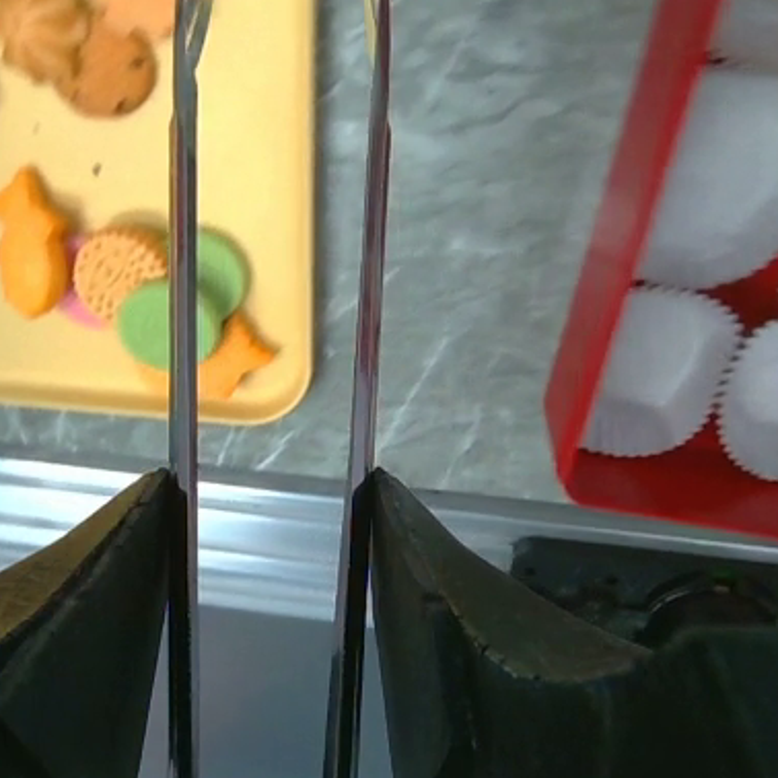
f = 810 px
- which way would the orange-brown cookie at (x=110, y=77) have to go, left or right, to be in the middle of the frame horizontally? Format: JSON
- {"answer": "right"}
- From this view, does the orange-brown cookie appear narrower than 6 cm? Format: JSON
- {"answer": true}
